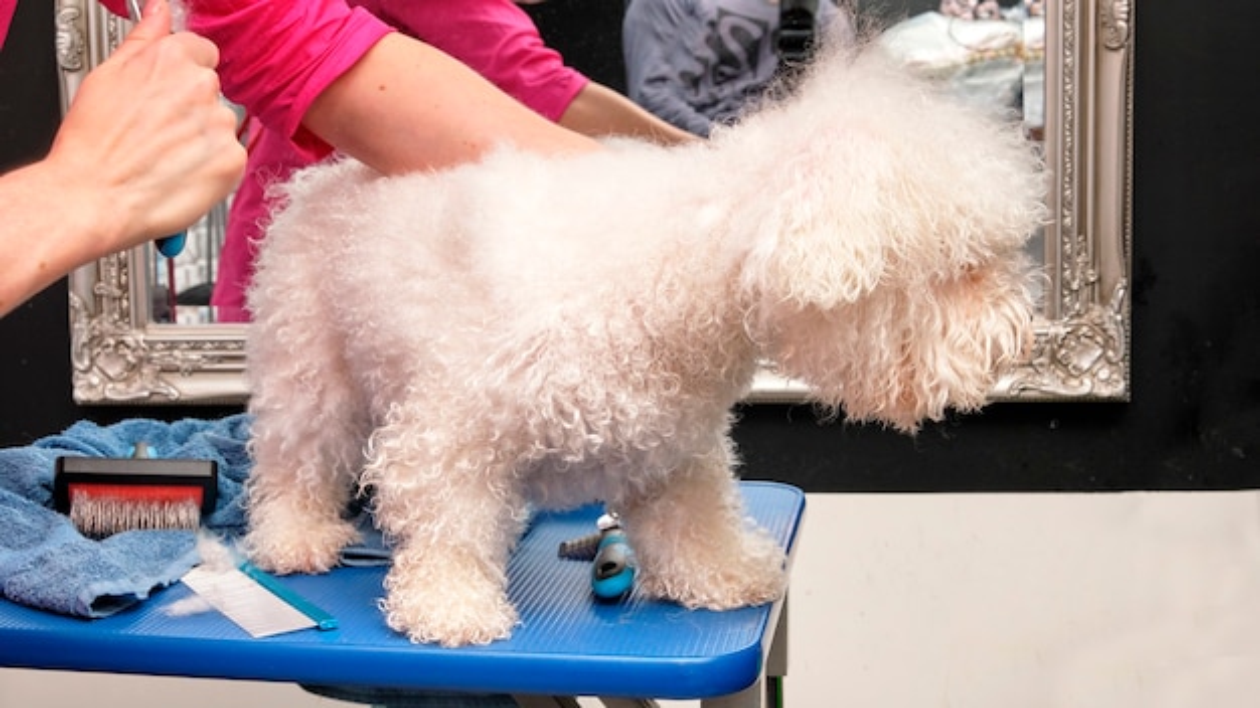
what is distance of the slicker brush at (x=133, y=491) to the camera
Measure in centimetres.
135.1cm.
